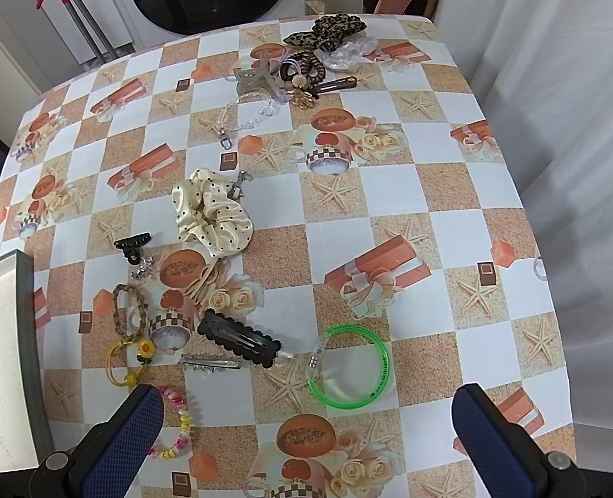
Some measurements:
Query: Which of these is closer to the viewer: the spot at (222, 201) or the spot at (265, 4)?
Result: spot at (222, 201)
Query: How far from the camera would you say the spot at (442, 181) is, in centimetres?
Result: 36.6
Query: Check whether the distance from the camera to the spot at (95, 225) exceeds 15 cm. (yes/no)
Result: yes
Query: Please tell me whether the spot at (152, 225) or the spot at (282, 469) is farther from the camera.
Result: spot at (152, 225)
